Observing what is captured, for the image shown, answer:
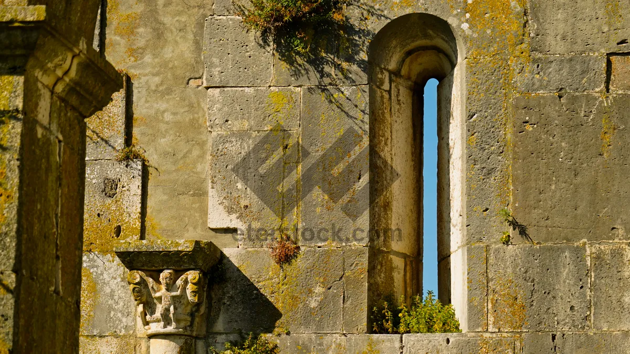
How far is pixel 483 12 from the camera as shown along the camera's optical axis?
16750 mm

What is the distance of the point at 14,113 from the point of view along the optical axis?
9.22 meters

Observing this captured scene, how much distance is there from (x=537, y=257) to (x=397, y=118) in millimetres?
2489

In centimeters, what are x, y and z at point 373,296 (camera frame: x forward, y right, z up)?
(1639, 49, -100)

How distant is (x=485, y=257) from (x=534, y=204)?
0.60 m

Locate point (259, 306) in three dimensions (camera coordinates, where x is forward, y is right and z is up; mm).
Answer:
(16297, -466, -1076)

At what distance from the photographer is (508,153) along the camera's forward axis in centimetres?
1623

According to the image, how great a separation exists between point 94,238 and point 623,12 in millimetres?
4940

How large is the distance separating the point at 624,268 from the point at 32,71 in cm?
738

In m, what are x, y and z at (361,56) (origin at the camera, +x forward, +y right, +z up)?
(16.98, 0.40, 1.04)

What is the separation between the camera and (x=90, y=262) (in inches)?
667

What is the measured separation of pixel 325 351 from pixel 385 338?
1.68ft

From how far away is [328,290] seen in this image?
16.2 meters

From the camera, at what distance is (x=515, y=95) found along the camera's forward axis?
1641 centimetres

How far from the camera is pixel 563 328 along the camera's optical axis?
15.5 metres

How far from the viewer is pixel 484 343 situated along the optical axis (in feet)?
50.9

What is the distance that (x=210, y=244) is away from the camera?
16094 mm

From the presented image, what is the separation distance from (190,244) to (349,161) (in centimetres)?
177
